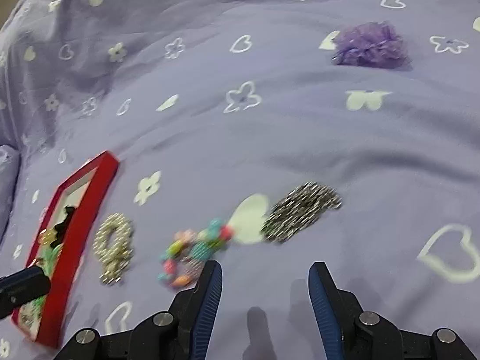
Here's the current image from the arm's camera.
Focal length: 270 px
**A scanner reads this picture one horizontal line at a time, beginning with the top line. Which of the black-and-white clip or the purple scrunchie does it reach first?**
the purple scrunchie

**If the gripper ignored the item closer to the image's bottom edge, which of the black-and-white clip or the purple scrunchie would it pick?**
the purple scrunchie

